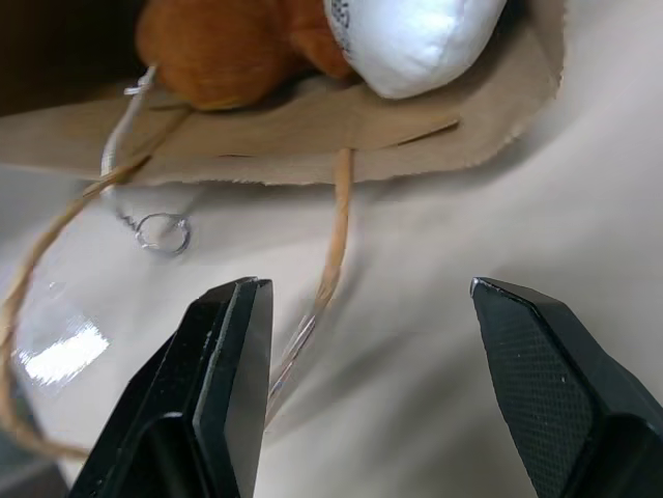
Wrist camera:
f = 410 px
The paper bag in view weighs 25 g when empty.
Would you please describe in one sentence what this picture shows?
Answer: Two gripper fingers are open above a pale surface, facing a brown paper bag with a twisted paper handle that holds a fuzzy item and a smooth, rounded one with printed markings.
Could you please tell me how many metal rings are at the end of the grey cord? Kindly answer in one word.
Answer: One
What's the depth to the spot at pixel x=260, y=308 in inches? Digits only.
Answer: 3.4
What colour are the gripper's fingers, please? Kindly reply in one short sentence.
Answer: The gripper's fingers are black.
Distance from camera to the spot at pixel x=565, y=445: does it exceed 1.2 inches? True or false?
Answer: True
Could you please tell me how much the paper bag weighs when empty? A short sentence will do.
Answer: The paper bag weighs 25 g when empty.
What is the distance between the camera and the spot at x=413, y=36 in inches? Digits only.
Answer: 4.8
